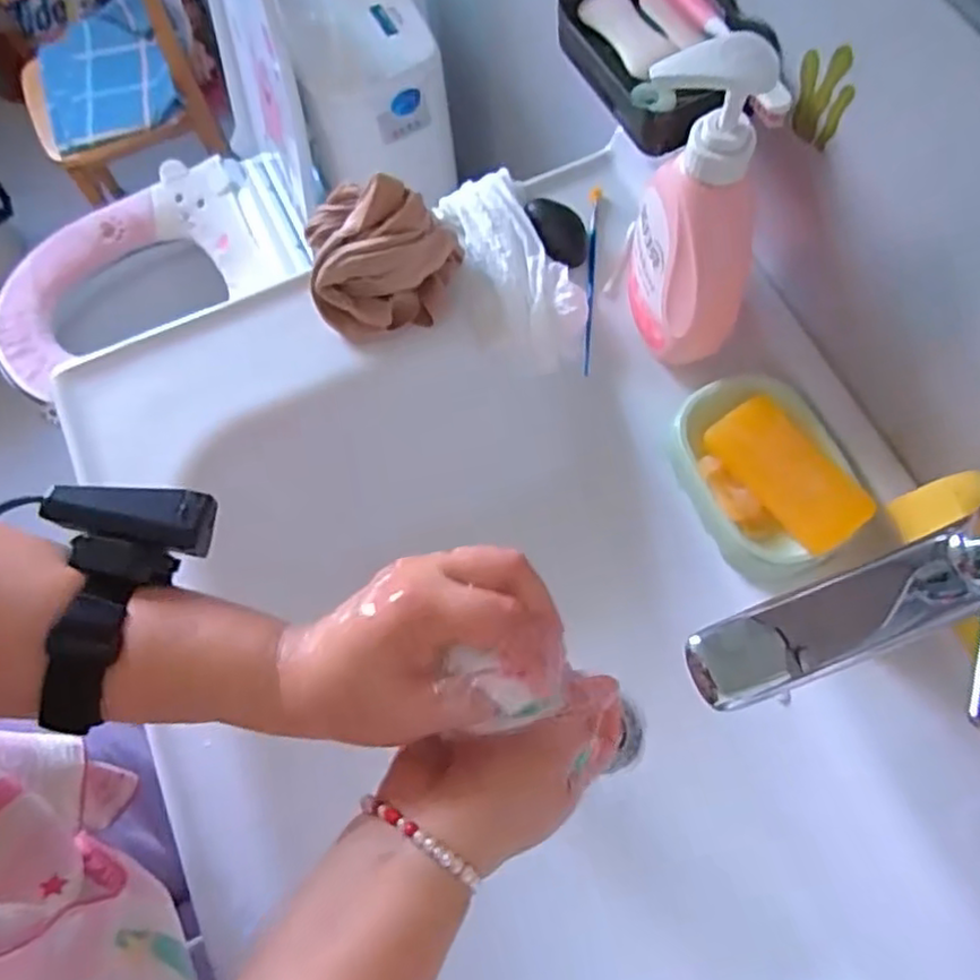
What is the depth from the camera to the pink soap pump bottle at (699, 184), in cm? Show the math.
Edge pixels: (715, 37), (667, 366)
Real size across the view ~ 19.5 cm
Apparent size = sqrt((715 - 667)**2 + (366 - 37)**2) = 332 px
Focal length ~ 730 px
Depth = focal length * real size / apparent size = 730 * 19.5 / 332 = 42.9 cm
